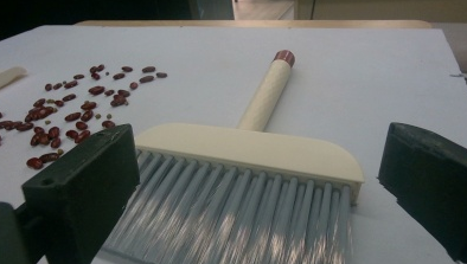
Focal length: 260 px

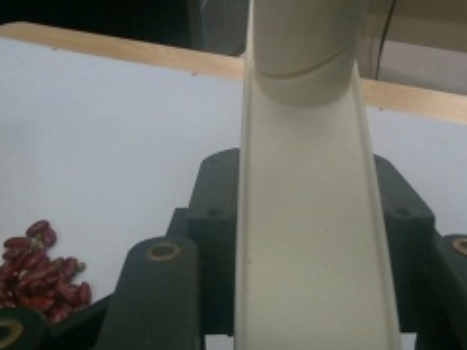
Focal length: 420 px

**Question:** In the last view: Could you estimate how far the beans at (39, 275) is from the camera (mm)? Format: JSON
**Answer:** {"estimate_mm": 249}

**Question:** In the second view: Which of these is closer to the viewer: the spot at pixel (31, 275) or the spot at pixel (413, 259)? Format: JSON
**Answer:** {"estimate": "spot at pixel (413, 259)"}

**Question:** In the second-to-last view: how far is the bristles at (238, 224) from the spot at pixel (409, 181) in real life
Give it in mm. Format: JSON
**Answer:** {"estimate_mm": 94}

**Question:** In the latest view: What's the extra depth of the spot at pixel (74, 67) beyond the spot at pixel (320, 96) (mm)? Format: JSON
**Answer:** {"estimate_mm": 404}

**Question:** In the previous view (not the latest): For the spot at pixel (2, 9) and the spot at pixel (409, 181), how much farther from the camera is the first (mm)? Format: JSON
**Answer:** {"estimate_mm": 750}

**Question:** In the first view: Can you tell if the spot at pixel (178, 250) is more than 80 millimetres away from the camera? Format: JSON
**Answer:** {"estimate": true}

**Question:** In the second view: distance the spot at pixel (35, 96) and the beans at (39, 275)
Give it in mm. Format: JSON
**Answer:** {"estimate_mm": 251}

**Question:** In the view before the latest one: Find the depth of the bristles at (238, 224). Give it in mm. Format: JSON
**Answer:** {"estimate_mm": 147}

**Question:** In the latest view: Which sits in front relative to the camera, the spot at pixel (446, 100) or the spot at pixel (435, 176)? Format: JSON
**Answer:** {"estimate": "spot at pixel (435, 176)"}

